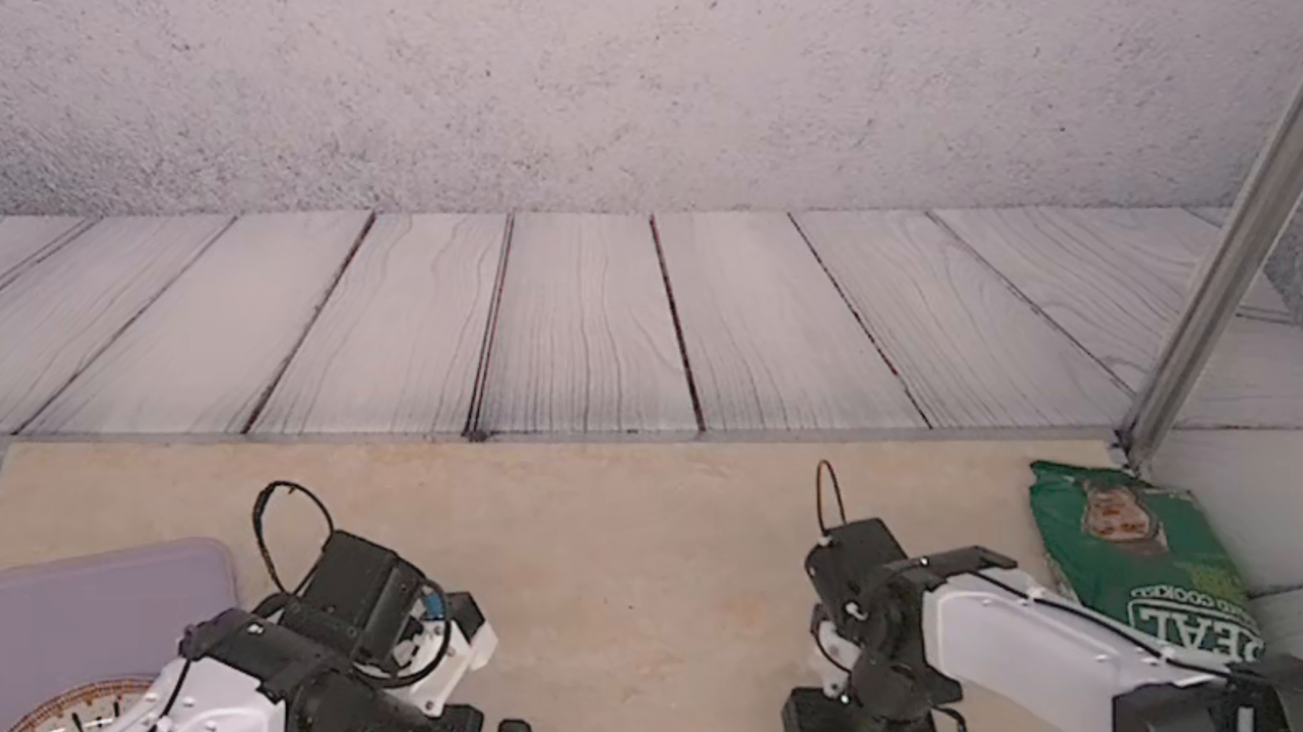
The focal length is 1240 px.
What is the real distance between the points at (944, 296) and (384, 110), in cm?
53.9
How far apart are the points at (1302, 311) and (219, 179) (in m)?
0.917
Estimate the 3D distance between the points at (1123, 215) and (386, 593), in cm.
77.6
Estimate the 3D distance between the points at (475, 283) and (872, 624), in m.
0.533
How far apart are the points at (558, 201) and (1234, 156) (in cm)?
56.7
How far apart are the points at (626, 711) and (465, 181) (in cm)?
47.0
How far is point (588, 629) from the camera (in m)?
1.095
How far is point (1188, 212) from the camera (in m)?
1.077
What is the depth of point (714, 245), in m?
1.106
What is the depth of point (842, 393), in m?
1.232
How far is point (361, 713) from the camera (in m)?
0.717
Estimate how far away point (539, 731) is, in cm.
101.8
